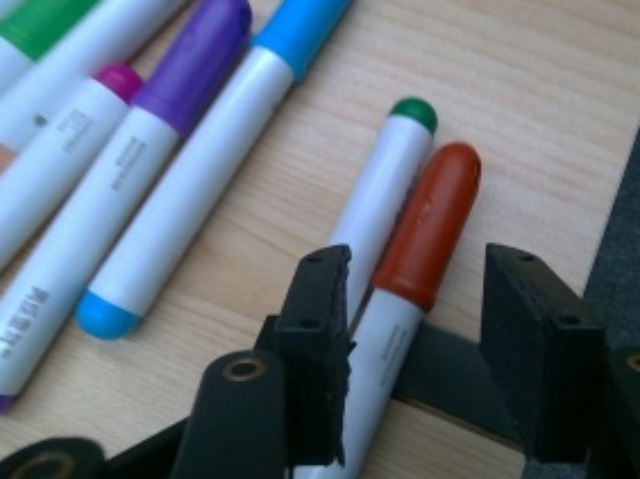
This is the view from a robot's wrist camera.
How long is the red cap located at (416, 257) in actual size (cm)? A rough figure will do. approximately 5 centimetres
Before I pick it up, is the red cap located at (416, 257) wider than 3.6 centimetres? nope
